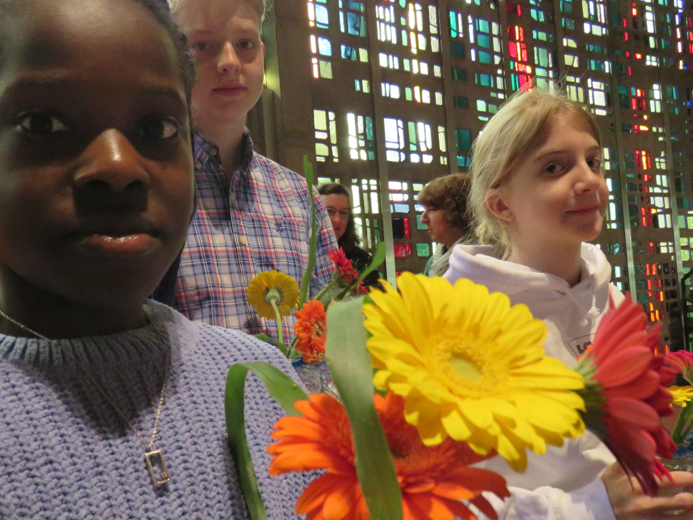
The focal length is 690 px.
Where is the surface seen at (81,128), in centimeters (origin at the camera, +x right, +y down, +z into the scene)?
(-20, -10, 51)

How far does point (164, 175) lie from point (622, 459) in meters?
0.40

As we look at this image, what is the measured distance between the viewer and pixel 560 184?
50.4 inches

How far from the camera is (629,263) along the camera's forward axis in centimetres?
699

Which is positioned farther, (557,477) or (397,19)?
(397,19)

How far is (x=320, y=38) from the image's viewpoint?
15.2 ft

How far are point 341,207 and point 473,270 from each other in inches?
62.5

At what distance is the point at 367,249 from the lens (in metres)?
4.38

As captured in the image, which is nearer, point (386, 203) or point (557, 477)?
point (557, 477)

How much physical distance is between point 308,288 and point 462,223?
162 cm

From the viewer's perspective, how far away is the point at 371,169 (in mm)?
4876

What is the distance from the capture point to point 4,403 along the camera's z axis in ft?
1.73

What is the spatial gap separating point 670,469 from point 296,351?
510mm

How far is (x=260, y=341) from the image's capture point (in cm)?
82

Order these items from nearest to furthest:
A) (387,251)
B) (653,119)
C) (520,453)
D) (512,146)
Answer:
(520,453) < (512,146) < (387,251) < (653,119)

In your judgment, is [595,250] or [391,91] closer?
[595,250]

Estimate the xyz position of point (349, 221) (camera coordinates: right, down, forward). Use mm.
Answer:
(12, -165, 2952)

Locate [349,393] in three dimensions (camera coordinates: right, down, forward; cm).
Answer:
(0, 5, 27)

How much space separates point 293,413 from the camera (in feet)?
1.21

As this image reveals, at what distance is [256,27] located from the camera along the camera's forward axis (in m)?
1.42

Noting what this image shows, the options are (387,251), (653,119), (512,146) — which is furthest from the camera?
(653,119)

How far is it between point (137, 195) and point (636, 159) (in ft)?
24.6

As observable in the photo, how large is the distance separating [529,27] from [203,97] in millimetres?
5521
